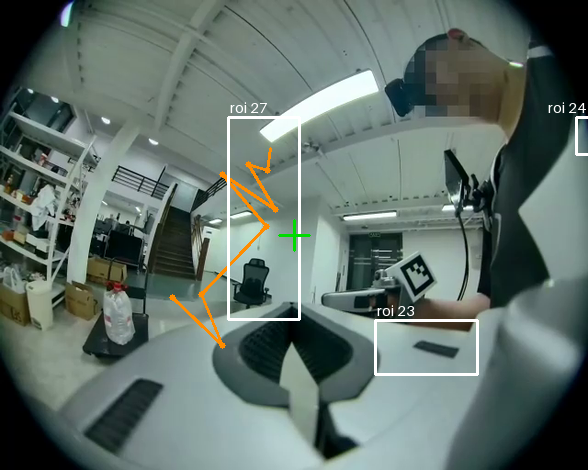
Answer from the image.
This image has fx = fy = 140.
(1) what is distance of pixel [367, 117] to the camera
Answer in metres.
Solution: The z-distance from the camera to pixel [367, 117] is 1.22 m.
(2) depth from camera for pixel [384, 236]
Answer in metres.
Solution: The z-distance from the camera to pixel [384, 236] is 4.36 m.
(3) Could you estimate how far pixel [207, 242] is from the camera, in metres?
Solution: The estimated depth of pixel [207, 242] from the camera is 3.78 m.
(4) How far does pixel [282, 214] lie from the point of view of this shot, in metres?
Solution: Pixel [282, 214] sits 3.82 m from the camera.
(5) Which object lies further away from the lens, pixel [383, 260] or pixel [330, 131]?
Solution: Given pixel [383, 260] and pixel [330, 131], the farther one from the lens is pixel [383, 260].
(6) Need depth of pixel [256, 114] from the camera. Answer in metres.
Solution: The range from the camera to pixel [256, 114] is 1.40 m.
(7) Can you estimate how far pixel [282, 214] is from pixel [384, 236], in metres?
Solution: As the crow flies, pixel [384, 236] to pixel [282, 214] is 3.61 m.
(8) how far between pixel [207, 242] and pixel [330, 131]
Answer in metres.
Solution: The distance of pixel [207, 242] from pixel [330, 131] is about 4.10 m.
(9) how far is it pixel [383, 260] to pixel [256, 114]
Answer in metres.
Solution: The distance from pixel [383, 260] to pixel [256, 114] is 5.12 m.
